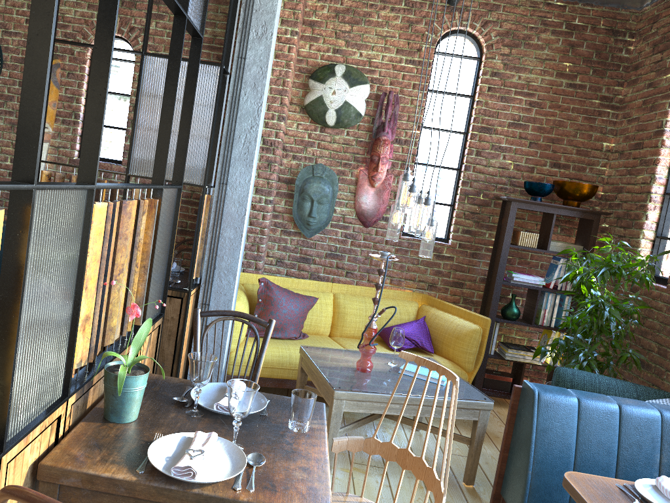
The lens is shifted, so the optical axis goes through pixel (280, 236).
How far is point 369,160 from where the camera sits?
4.81m

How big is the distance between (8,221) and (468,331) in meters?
3.68

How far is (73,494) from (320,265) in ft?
11.9

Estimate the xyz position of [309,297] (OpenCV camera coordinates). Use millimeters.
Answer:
(222, 462, 4411)

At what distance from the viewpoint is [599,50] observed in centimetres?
469

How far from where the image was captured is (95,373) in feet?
5.95

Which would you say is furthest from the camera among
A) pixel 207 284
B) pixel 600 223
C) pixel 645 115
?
pixel 600 223

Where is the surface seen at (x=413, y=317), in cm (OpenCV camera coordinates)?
(110, 67, 473)

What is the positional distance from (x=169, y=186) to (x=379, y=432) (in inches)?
91.4

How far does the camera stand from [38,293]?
1361 millimetres

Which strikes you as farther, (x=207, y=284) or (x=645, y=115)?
(x=645, y=115)

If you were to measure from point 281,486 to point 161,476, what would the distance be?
0.31 metres

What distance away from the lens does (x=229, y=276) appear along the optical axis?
3.47 metres

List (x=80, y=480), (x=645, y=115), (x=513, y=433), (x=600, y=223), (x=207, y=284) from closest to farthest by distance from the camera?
(x=80, y=480) < (x=513, y=433) < (x=207, y=284) < (x=645, y=115) < (x=600, y=223)

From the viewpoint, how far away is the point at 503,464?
2.57 metres

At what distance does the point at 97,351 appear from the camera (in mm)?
1854

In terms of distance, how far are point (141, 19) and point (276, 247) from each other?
2242 mm

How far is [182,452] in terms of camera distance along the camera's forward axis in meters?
1.61

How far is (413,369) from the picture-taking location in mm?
3445

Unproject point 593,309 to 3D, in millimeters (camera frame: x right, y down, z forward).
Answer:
(1977, 460, 3641)

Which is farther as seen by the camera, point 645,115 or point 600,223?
point 600,223

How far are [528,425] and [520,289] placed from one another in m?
2.69
